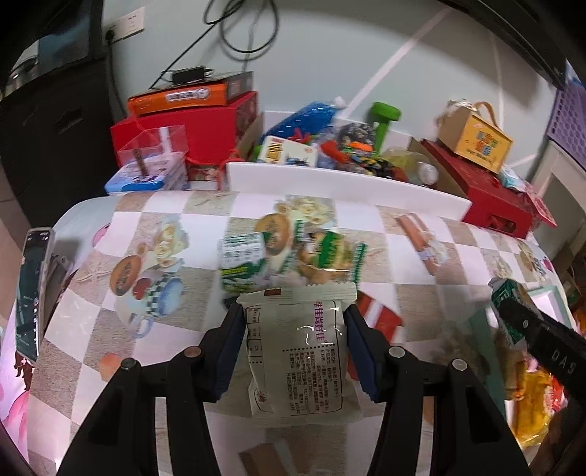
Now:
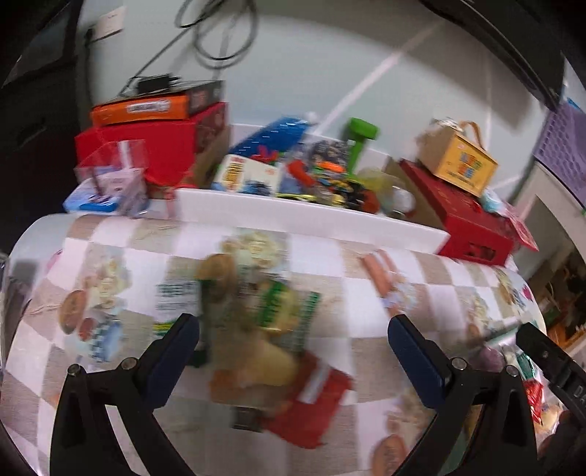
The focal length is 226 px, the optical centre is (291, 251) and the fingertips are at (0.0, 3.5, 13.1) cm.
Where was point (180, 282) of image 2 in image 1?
[242, 234]
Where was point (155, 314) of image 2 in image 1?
[221, 262]
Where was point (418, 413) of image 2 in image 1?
[458, 356]
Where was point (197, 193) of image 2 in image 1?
[248, 165]
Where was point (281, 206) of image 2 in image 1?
[325, 175]
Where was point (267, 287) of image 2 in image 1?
[323, 236]
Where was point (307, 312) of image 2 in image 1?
[357, 259]
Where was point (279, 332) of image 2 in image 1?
[336, 273]
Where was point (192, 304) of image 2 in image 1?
[257, 251]
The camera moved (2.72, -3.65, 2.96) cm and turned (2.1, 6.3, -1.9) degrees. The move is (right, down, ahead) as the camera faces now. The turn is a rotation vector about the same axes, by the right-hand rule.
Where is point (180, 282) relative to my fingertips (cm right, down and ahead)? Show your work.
In image 1: (242, 234)
Lens distortion: too large to triangulate
Estimated depth ≈ 17.4 cm
Right of the camera ≈ -9.5 cm
Down from the camera ≈ 2.6 cm
Offset = (right, down, depth) - fingertips = (-9.5, 2.6, 17.4) - (0.0, 3.5, 13.1) = (-9.5, -0.9, 4.3) cm
Between the fingers? no
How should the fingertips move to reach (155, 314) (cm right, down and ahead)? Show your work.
In image 1: (221, 262)
Lens distortion: too large to triangulate
Estimated depth ≈ 15.2 cm
Right of the camera ≈ -10.9 cm
Down from the camera ≈ 5.0 cm
Offset = (right, down, depth) - fingertips = (-10.9, 5.0, 15.2) - (0.0, 3.5, 13.1) = (-10.9, 1.5, 2.1) cm
Between the fingers? no
